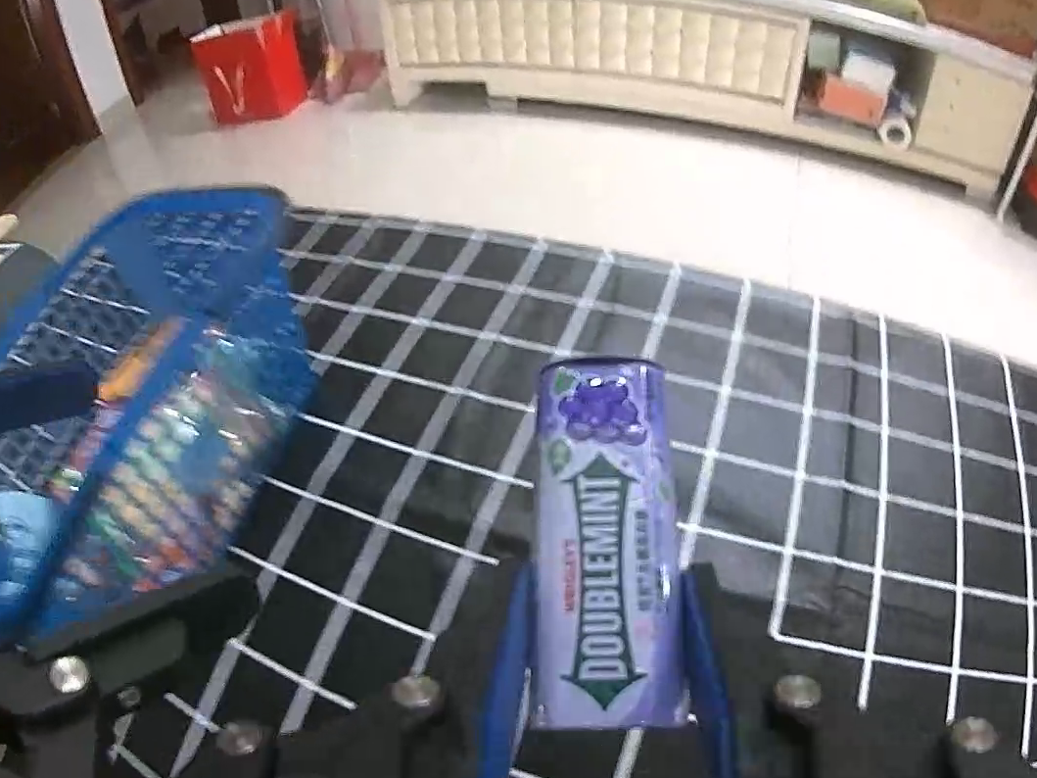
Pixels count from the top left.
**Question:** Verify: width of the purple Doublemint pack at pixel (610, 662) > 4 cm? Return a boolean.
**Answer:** false

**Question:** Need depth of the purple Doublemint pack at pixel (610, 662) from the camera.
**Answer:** 10.7 cm

